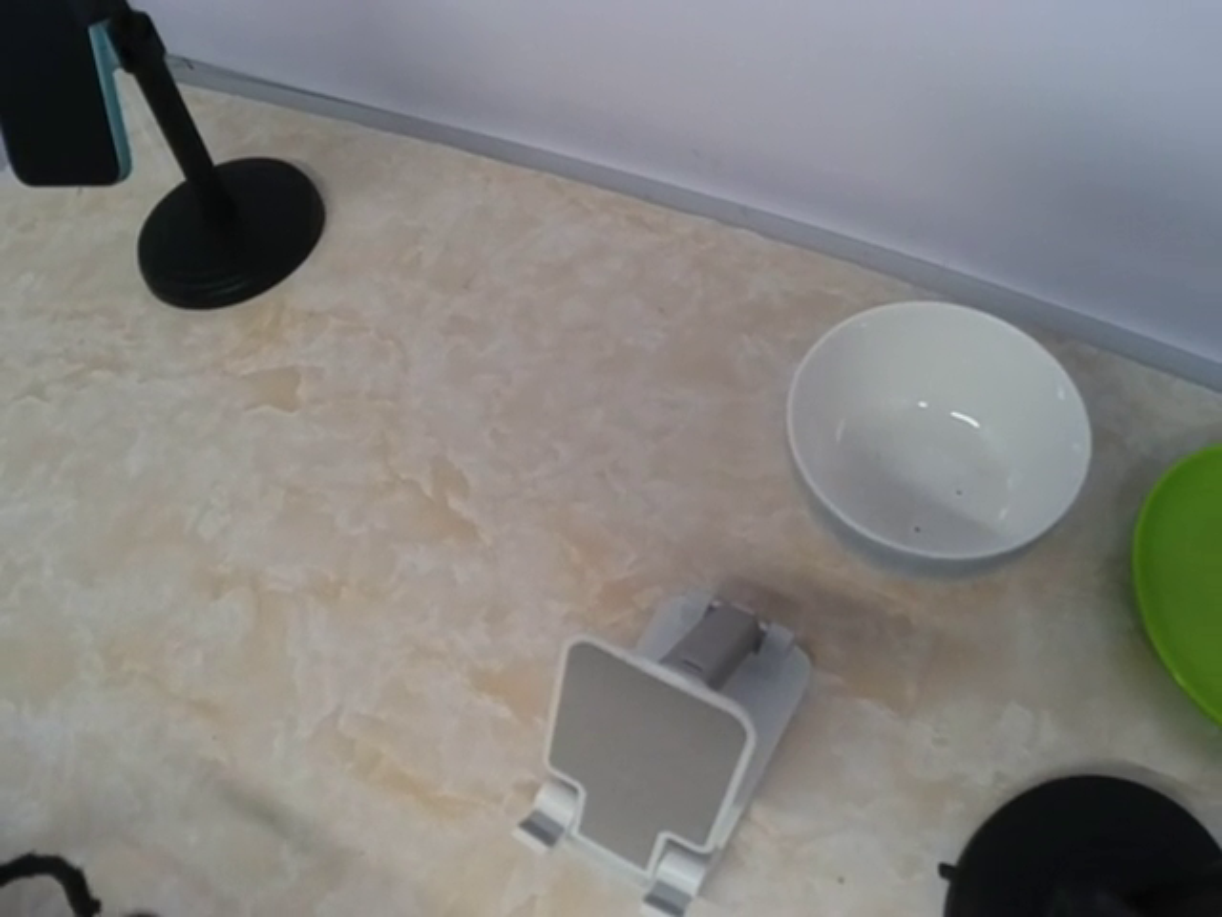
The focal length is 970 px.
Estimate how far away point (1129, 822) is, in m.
0.318
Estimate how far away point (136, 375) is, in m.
0.493
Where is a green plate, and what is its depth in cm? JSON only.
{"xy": [1177, 539], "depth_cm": 38.1}
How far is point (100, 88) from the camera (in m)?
0.357
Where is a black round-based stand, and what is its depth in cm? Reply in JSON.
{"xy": [205, 258], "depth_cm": 51.4}
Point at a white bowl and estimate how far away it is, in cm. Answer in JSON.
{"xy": [940, 430], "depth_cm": 40.5}
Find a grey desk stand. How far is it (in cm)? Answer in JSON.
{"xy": [669, 726], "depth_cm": 28.5}
